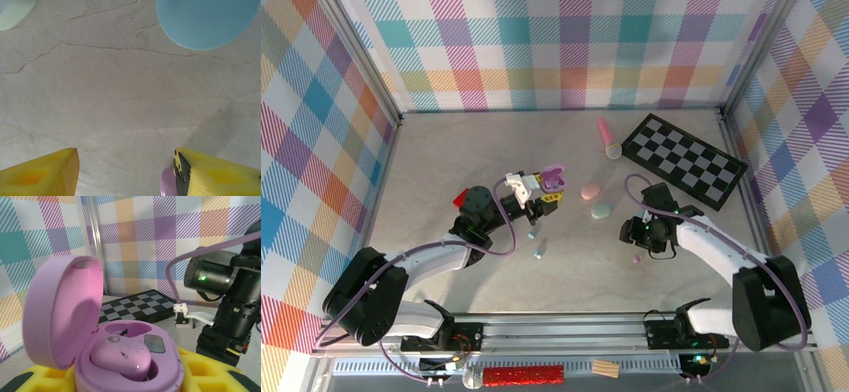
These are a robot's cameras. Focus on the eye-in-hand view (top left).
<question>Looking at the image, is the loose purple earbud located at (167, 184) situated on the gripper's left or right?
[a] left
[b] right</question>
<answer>b</answer>
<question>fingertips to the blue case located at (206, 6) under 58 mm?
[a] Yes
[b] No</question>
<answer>b</answer>
